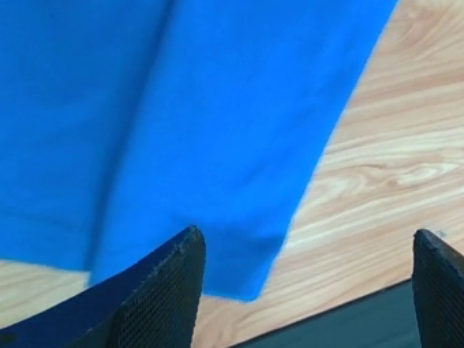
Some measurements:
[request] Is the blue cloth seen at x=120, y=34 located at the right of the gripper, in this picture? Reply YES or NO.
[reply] NO
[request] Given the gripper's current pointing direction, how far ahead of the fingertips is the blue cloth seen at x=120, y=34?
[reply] Approx. 83 mm.
